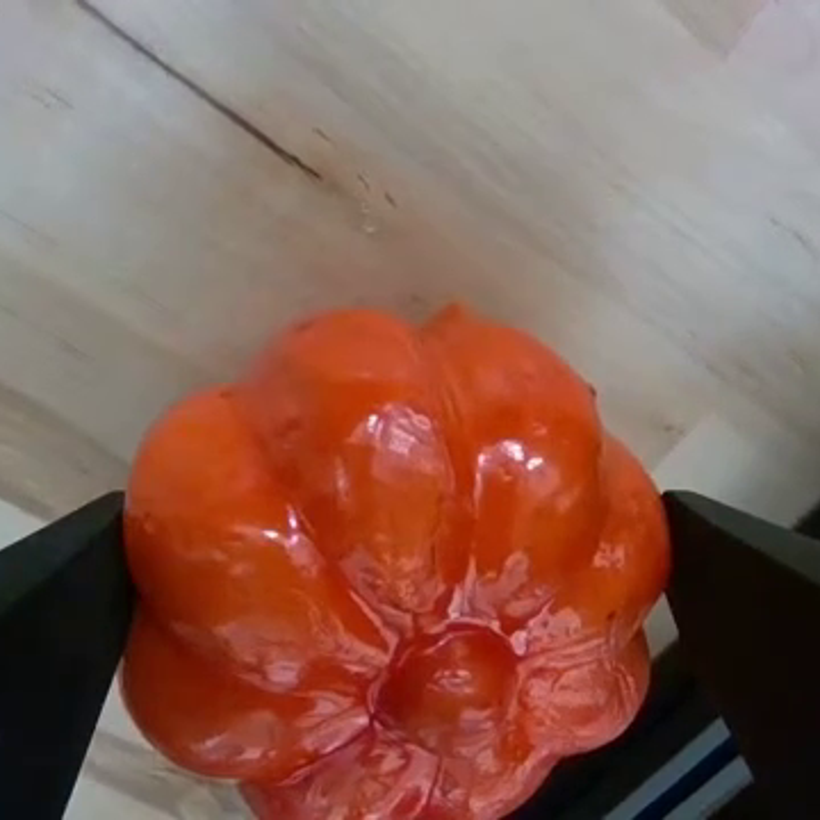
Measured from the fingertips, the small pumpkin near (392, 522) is 0.030 meters away.
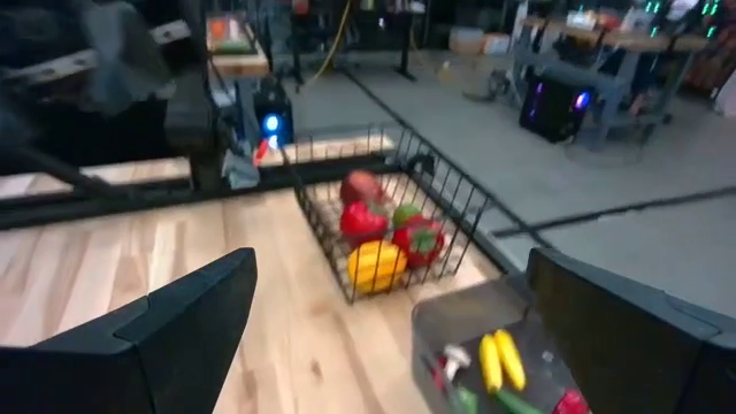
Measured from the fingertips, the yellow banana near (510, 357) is 0.339 meters away.
